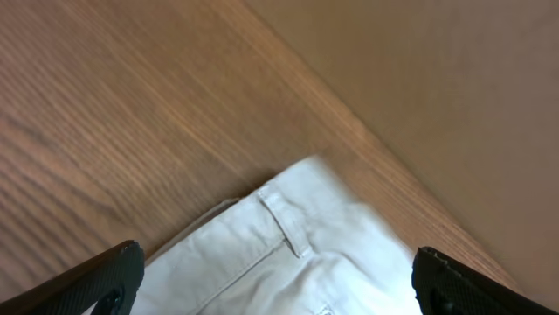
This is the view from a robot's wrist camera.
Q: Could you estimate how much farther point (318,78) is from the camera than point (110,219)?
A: 154 millimetres
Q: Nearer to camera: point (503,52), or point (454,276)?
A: point (454,276)
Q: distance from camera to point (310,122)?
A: 312 millimetres
